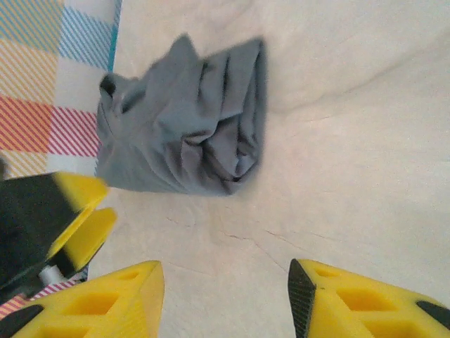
the grey cloth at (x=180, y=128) z distance from camera (inches)	9
left or right from the jaws to the grey cloth	left
